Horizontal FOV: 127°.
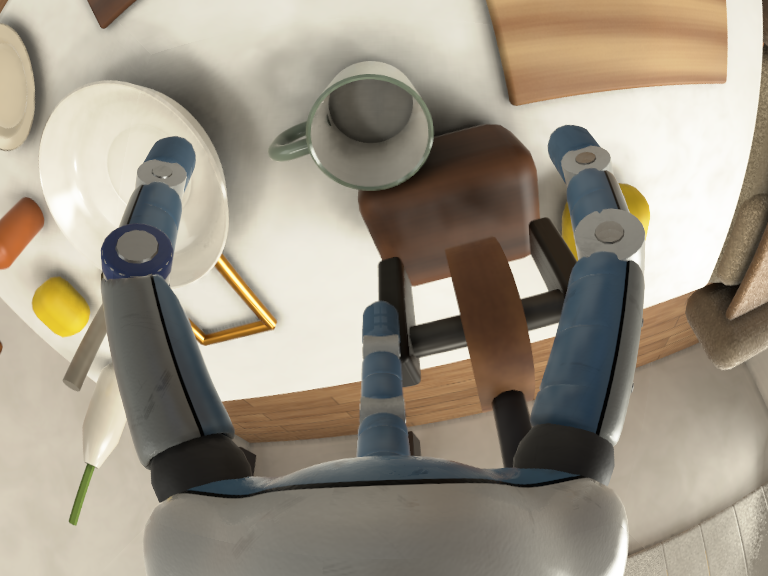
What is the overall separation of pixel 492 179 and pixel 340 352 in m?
0.334

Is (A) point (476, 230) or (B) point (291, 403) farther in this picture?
(B) point (291, 403)

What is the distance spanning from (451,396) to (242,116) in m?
2.163

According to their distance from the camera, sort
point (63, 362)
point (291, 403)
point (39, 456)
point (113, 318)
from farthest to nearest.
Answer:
point (291, 403)
point (63, 362)
point (39, 456)
point (113, 318)

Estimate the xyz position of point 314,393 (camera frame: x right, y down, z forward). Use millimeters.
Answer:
(-438, 665, 2077)

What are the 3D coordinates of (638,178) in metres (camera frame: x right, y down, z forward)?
(0.265, -0.114, 0.278)

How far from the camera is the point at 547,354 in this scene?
1852 millimetres

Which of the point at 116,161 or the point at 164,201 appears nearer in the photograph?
the point at 164,201

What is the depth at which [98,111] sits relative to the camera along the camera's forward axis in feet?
0.646

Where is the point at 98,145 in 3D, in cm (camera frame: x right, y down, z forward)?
(-26.7, -13.3, 22.5)

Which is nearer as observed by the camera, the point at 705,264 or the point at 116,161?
the point at 116,161

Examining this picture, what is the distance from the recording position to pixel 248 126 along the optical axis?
0.247 metres

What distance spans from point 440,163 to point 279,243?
0.190 meters

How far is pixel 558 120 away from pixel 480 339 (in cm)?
22.6

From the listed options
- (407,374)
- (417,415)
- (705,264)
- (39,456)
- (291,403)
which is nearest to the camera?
(407,374)

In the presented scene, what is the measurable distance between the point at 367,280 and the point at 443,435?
231.1 centimetres

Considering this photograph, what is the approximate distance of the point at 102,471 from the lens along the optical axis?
1358 millimetres

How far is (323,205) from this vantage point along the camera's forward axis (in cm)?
30.6

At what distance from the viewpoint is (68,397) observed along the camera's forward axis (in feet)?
4.314

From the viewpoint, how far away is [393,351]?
15.2 cm

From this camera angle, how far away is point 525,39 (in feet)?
0.628

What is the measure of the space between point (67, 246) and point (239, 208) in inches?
10.93

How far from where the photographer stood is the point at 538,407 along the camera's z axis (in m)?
0.056
